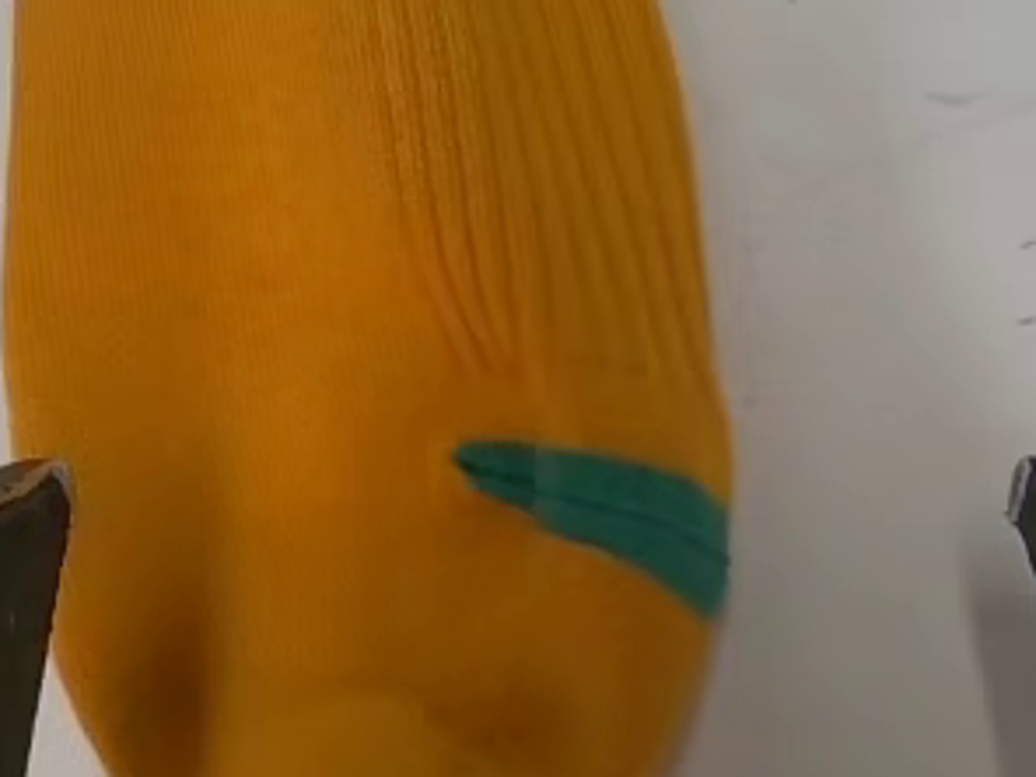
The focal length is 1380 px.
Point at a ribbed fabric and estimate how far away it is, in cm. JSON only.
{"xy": [358, 194], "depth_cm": 12.1}
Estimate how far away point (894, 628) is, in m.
0.115
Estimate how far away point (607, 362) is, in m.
0.119
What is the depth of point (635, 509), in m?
0.114
